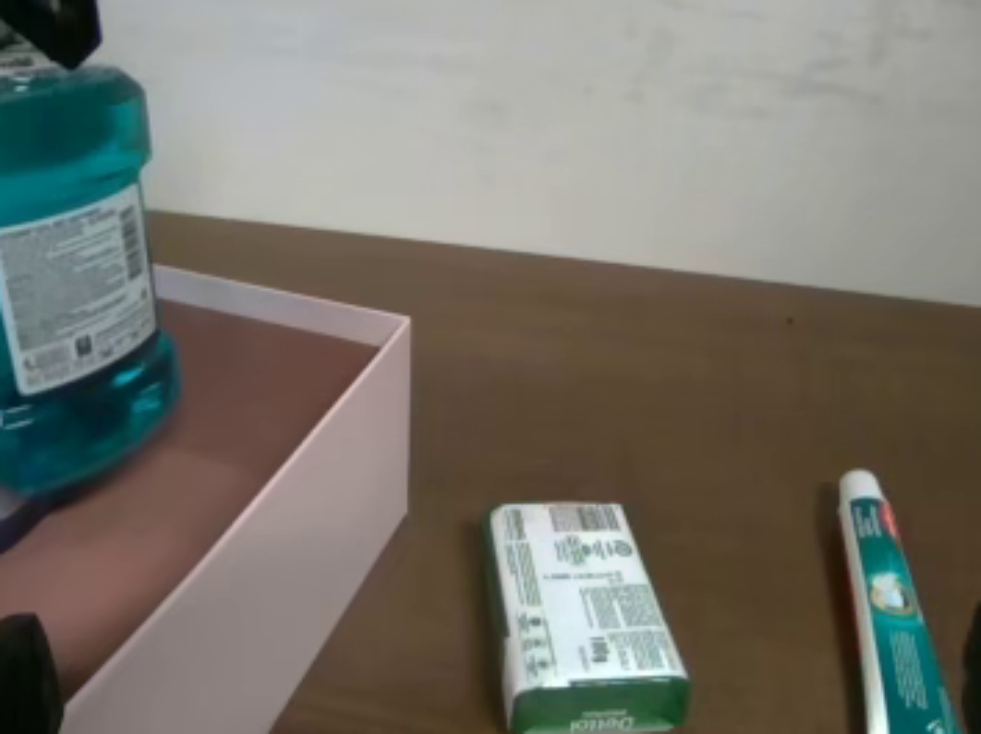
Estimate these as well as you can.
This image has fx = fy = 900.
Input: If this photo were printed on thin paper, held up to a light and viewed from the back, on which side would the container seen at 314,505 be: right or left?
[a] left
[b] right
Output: [b] right
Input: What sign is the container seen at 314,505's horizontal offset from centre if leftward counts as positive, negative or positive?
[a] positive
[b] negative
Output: [a] positive
